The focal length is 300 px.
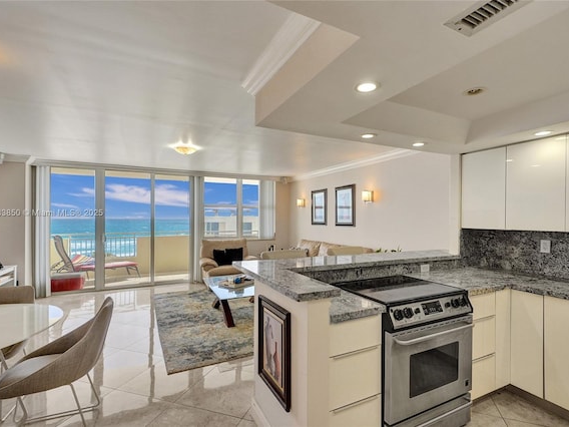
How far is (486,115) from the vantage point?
8.00ft

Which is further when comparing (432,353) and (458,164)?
(458,164)

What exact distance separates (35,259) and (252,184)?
4.53 meters

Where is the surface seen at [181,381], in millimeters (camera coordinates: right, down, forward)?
(-894, 1469, 2634)

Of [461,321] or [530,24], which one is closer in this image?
[530,24]

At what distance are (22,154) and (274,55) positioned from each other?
5137mm

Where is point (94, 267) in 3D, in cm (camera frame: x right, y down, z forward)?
(-370, 105, 595)

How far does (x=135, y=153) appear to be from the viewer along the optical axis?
4.80 m

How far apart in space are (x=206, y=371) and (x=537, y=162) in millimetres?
3389

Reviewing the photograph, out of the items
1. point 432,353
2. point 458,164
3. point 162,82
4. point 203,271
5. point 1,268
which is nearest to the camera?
point 432,353

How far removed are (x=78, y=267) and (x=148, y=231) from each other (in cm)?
141

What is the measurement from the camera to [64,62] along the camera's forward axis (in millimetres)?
1953

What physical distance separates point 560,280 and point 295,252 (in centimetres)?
258

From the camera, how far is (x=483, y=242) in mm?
2990

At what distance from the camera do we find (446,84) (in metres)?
1.92

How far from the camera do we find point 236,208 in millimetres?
7477

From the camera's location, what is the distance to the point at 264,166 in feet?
19.9

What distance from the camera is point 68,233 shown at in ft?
19.7

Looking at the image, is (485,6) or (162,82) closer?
(485,6)

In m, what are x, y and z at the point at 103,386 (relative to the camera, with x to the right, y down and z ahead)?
(-1.52, 1.45, 2.56)

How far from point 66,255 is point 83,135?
3332mm

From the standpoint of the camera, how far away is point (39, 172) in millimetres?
5459

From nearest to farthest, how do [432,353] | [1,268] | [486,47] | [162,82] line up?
[486,47], [432,353], [162,82], [1,268]
